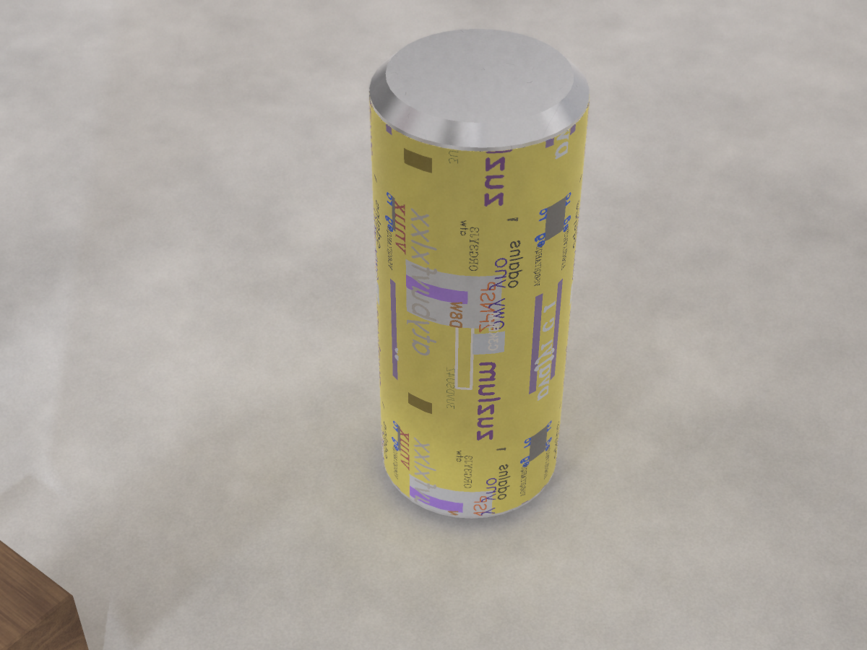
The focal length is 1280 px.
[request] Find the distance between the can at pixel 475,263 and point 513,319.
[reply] 2.2 centimetres
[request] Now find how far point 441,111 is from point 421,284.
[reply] 4.7 centimetres
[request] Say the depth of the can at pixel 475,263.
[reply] 30.9 centimetres
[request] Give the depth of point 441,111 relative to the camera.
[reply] 29.2 centimetres
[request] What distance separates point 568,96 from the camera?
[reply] 29.8 centimetres
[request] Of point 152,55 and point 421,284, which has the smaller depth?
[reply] Point 421,284
